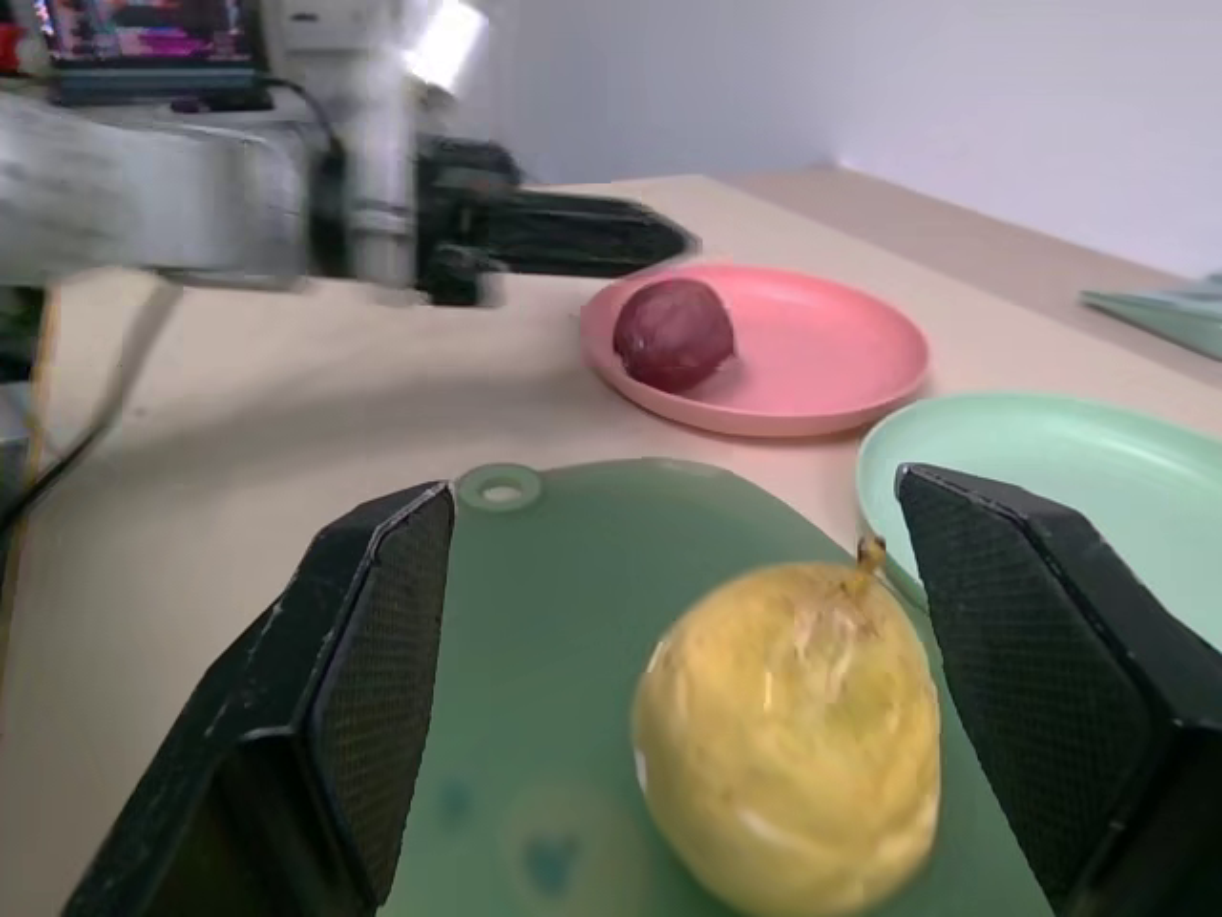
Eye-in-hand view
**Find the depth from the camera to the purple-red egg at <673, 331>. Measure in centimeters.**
about 38.4cm

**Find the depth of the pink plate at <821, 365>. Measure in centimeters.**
about 42.6cm

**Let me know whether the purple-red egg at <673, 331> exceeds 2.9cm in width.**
yes

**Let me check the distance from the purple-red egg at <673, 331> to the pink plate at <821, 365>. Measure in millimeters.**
about 99mm

